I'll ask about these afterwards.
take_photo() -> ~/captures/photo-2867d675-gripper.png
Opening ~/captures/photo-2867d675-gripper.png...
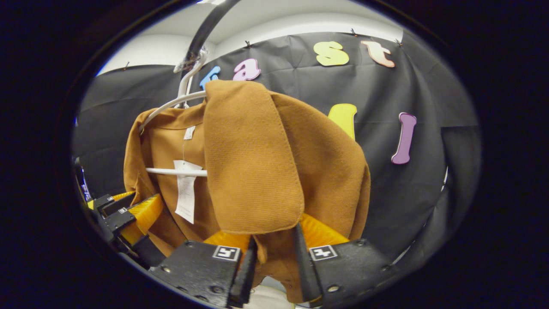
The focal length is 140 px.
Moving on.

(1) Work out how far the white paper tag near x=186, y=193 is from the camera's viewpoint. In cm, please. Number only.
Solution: 14.1
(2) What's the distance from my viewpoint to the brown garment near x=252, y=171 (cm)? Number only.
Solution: 8.1
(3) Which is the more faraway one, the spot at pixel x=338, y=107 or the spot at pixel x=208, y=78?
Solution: spot at pixel x=208, y=78
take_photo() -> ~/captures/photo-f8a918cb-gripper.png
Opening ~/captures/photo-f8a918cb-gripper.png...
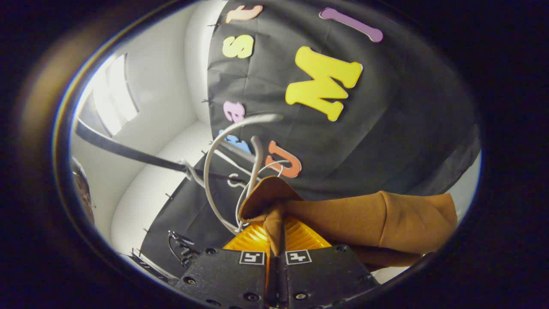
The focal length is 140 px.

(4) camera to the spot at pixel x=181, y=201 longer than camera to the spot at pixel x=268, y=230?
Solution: yes
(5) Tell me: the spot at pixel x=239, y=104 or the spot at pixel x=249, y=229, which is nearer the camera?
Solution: spot at pixel x=249, y=229
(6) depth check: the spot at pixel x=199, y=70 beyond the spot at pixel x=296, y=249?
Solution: yes
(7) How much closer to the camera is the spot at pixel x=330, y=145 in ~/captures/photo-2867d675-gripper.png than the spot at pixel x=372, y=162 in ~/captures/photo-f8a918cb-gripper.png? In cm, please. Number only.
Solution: 48.0
